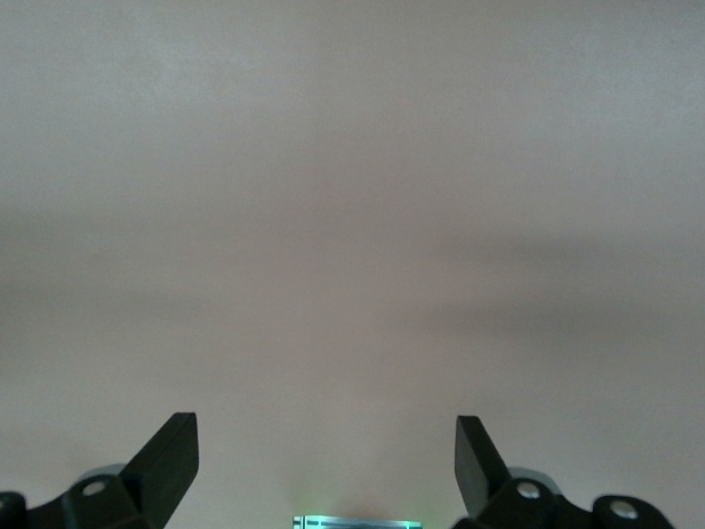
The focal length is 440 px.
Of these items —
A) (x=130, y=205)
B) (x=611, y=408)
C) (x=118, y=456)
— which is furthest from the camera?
(x=118, y=456)

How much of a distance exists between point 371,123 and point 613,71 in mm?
272

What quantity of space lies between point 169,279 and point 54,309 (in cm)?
16.3

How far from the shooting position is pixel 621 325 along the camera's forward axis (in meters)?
0.559

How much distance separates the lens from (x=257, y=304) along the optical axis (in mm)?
568

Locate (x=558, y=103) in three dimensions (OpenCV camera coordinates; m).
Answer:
(0.231, -0.181, 0.489)

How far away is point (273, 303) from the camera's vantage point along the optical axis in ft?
1.859

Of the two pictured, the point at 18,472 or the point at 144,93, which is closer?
the point at 144,93

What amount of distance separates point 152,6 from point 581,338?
64.2cm

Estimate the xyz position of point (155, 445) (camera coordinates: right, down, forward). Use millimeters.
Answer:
(-56, 52, 127)

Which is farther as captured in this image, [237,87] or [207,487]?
[207,487]

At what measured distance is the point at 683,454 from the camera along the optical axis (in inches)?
23.97

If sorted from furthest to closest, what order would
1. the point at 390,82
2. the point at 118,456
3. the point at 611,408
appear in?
the point at 118,456 > the point at 611,408 > the point at 390,82

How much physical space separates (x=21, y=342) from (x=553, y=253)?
702 millimetres

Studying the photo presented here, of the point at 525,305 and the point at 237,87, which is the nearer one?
the point at 237,87

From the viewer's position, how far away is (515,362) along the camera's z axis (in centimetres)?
57.9

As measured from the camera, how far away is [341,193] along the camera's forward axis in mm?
525

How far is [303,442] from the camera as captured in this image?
0.623 metres

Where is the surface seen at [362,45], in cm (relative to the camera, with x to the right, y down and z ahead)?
(1.1, -23.9, 48.0)

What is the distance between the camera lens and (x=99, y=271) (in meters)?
0.562

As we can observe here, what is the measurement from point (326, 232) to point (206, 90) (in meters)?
0.209

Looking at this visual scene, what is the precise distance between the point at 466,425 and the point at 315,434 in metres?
0.523

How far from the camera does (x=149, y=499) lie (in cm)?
11.7
